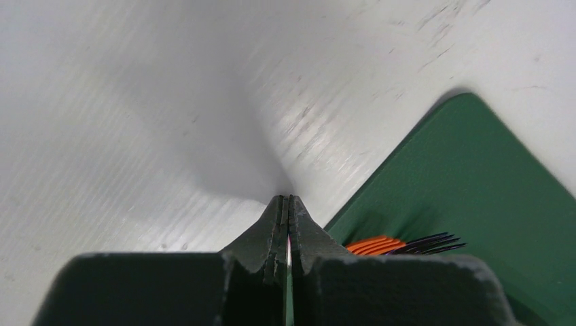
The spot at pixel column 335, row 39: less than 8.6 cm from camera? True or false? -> false
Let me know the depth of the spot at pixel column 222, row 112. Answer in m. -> Approximately 0.12 m.
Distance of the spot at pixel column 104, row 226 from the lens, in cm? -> I'd say 13 cm.
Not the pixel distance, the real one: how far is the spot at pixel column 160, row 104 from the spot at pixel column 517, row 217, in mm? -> Just about 203 mm.
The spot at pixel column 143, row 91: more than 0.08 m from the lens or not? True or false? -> true
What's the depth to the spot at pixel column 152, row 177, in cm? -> It's about 13 cm away.
